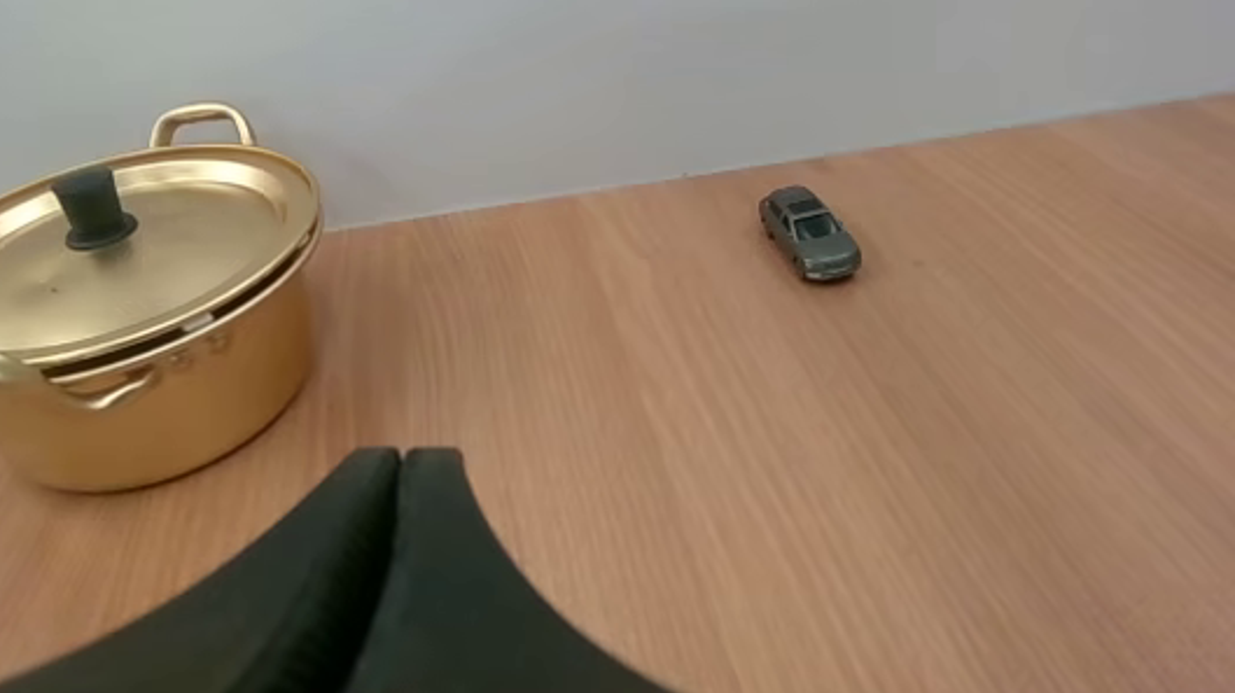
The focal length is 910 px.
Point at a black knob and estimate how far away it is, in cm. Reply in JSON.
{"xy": [85, 194], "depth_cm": 34.0}
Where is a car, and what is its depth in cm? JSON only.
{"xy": [822, 253], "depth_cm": 39.3}
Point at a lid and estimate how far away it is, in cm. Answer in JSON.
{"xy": [110, 253], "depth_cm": 34.3}
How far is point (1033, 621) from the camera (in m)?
0.245
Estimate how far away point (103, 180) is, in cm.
34.6
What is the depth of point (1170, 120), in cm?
48.9
